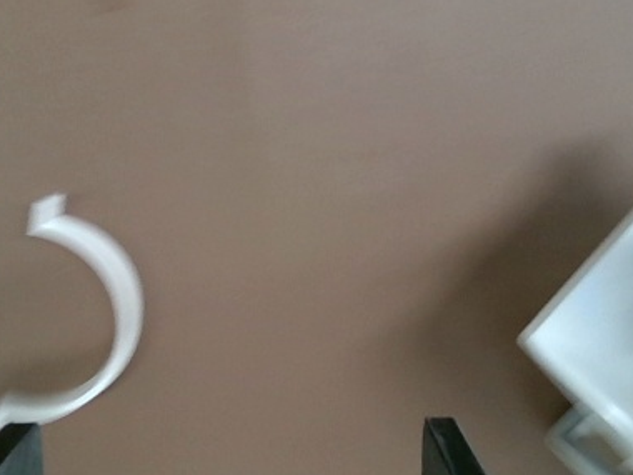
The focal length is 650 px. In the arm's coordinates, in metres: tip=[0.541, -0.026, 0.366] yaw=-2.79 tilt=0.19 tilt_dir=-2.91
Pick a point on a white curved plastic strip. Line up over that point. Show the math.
White curved plastic strip: pixel (80, 237)
Going straight down, the gripper lands at: (177, 217)
Offset right in the picture ~ -0.078 m
Offset up in the picture ~ -0.012 m
Picture right, in the arm's axes = (cos(yaw), sin(yaw)) = (cos(-2.79), sin(-2.79)) = (-0.939, -0.344)
Picture up, in the arm's axes = (-sin(yaw), cos(yaw)) = (0.344, -0.939)
Move = offset right * picture right + offset up * picture up = -0.078 * (-0.939, -0.344) + (-0.012) * (0.344, -0.939) = (0.069, 0.038) m
New position = tip + move = (0.541, -0.026) + (0.069, 0.038) = (0.610, 0.012) m
Distance to move = sqrt(0.069**2 + 0.038**2) = 0.079 m
Lined up before moving (within 0.02 m)? 0.079 >= 0.02, so no
